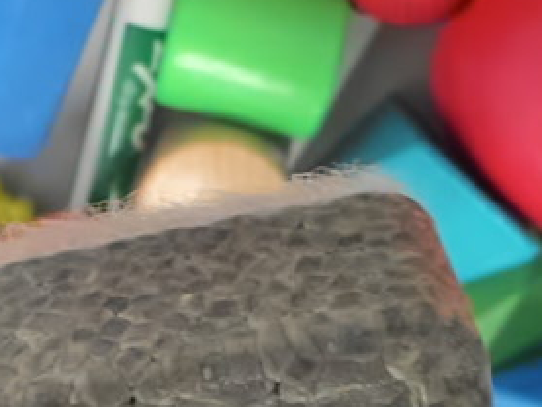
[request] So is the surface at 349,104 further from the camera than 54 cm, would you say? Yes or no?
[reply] No
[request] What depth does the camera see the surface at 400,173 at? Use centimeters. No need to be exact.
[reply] 25 cm
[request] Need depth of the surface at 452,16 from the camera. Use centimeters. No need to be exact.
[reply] 26 cm
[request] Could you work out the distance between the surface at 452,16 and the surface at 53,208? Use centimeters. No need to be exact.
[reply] 13 cm
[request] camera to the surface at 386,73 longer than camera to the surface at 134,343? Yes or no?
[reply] Yes
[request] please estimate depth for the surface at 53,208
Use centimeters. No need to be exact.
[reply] 31 cm
